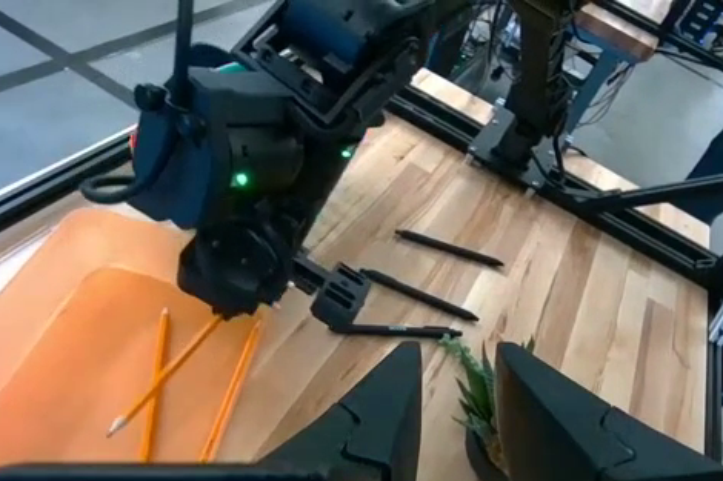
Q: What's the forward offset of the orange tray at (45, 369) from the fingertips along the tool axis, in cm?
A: about 25.0 cm
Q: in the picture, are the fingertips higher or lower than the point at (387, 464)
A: higher
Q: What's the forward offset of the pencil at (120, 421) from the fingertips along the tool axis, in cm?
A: about 23.0 cm
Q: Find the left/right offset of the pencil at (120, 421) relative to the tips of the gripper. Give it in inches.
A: 9.7 in left
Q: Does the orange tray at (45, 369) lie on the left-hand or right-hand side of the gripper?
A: left
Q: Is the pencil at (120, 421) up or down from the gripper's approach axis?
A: down
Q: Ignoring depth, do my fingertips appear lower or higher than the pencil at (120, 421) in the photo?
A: higher
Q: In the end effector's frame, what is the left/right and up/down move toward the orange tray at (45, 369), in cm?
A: 31.2 cm left, 14.7 cm down
